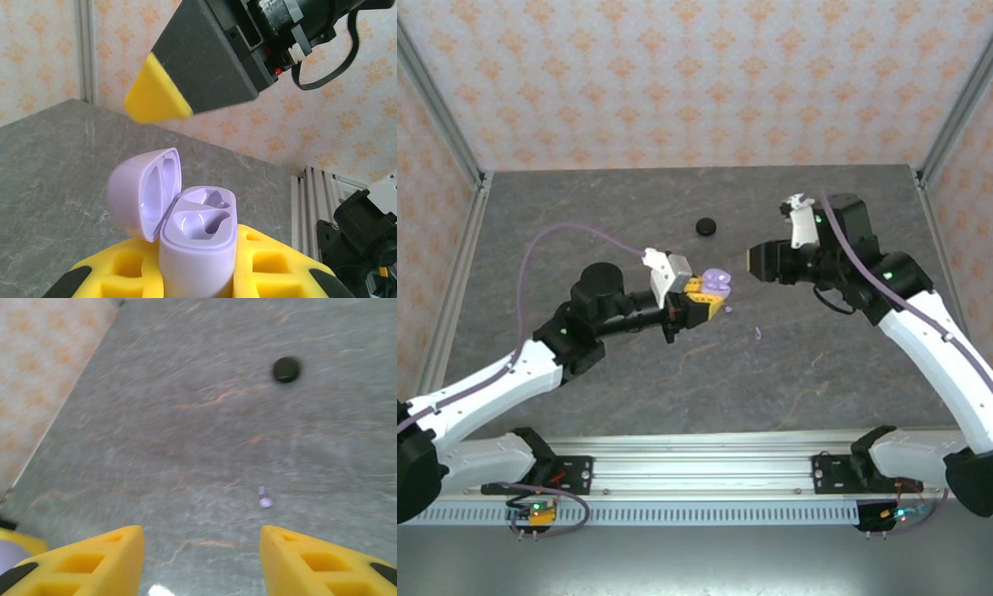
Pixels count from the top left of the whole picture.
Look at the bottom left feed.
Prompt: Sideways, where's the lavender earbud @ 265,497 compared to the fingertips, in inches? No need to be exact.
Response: 4 inches right

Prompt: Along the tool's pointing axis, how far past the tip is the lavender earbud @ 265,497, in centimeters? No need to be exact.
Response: Approx. 22 centimeters

